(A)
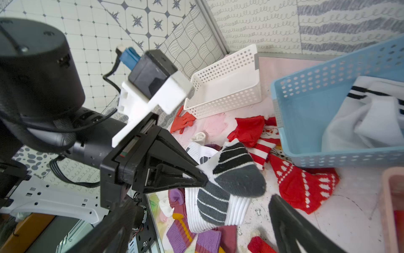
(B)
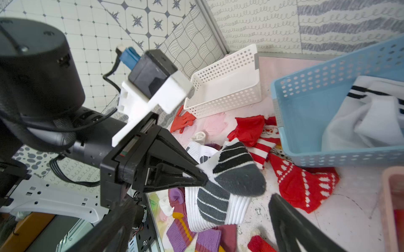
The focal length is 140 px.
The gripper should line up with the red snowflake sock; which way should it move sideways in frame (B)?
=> right
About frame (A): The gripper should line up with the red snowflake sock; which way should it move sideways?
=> right
